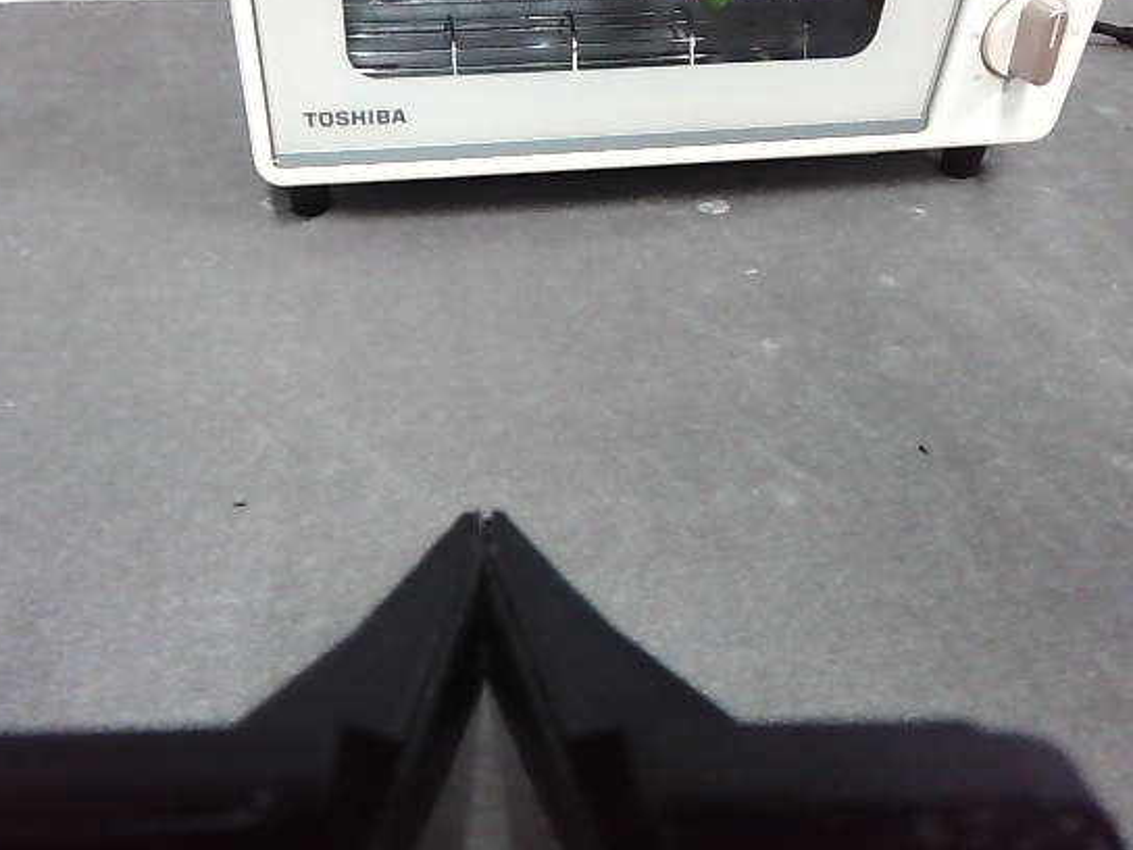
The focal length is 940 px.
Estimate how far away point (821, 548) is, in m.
0.276
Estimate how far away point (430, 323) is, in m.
0.365
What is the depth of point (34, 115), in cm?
52.1
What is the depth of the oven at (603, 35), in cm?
39.2
